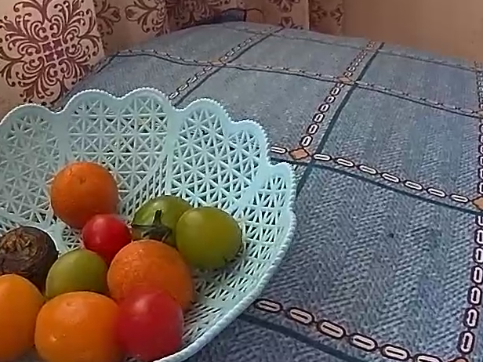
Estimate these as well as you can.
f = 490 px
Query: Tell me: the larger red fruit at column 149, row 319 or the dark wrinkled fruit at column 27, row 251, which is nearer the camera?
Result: The larger red fruit.
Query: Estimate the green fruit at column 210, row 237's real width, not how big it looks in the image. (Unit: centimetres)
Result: 3 cm.
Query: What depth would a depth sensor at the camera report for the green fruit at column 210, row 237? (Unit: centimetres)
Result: 21 cm.
